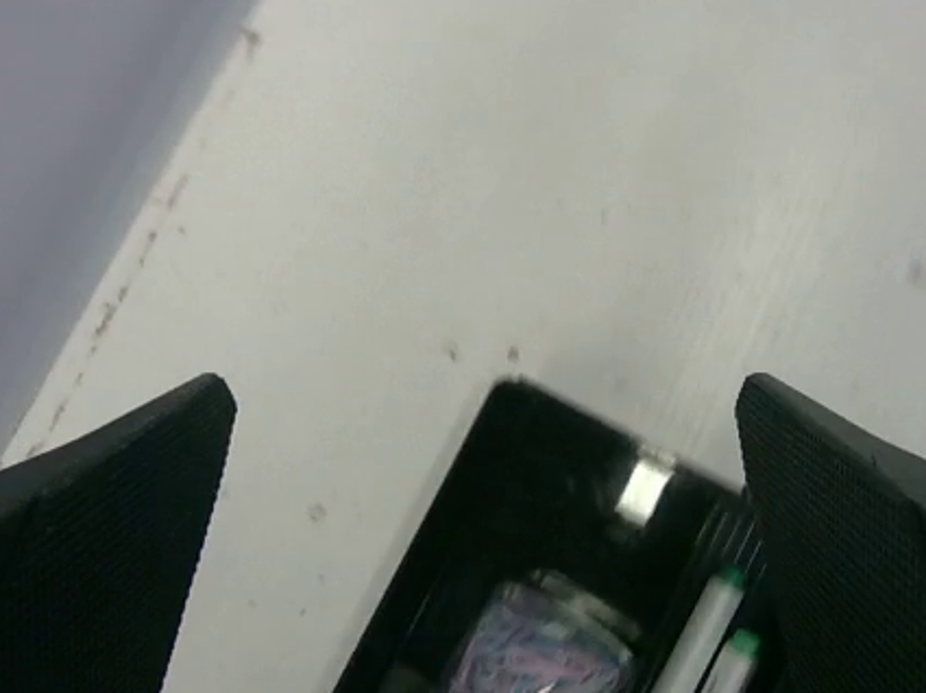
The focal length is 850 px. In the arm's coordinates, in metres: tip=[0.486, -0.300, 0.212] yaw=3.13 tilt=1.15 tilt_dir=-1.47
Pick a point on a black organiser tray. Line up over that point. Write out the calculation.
Black organiser tray: at (528, 497)
Spot straight below the gripper: (609, 490)
Error right in the image ≈ -0.030 m
Error up in the image ≈ -0.002 m
Image right, in the arm's axes = (cos(yaw), sin(yaw)) = (cos(3.13), sin(3.13)) = (-1.000, 0.012)
Image up, in the arm's axes = (-sin(yaw), cos(yaw)) = (-0.012, -1.000)
Move = error right × image right + error up × image up = -0.030 × (-1.000, 0.012) + (-0.002) × (-0.012, -1.000) = (0.030, 0.002) m
New position = tip + move = (0.486, -0.300) + (0.030, 0.002) = (0.516, -0.298) m
Distance to move = √(0.030² + 0.002²) = 0.030 m
Lined up to begin with (within 0.02 m)? 0.030 ≥ 0.02, so no
